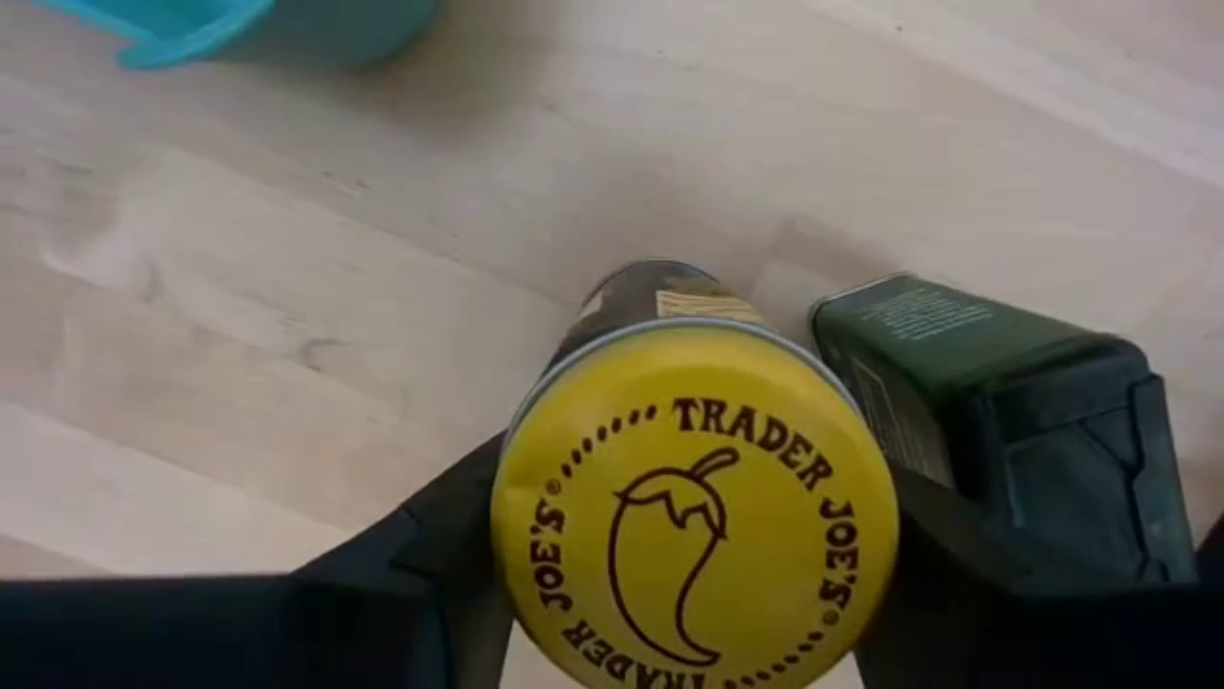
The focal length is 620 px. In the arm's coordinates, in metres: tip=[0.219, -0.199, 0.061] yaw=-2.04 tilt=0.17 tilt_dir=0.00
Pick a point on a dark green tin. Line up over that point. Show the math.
Dark green tin: pixel (995, 391)
Where the gripper would land: (676, 452)
Gap right in the image: about 0.048 m
Gap up in the image: about 0.015 m
Image right, in the arm's axes = (cos(yaw), sin(yaw)) = (cos(-2.04), sin(-2.04)) = (-0.452, -0.892)
Image up, in the arm's axes = (-sin(yaw), cos(yaw)) = (0.892, -0.452)
Move = gap right * image right + gap up * image up = 0.048 * (-0.452, -0.892) + 0.015 * (0.892, -0.452) = (-0.008, -0.050) m
Target = tip + move = (0.219, -0.199) + (-0.008, -0.050) = (0.211, -0.249) m
Distance to move = sqrt((-0.008)^2 + (-0.050)^2) = 0.051 m
Lined up to begin with (within 0.02 m)? 0.051 >= 0.02, so no
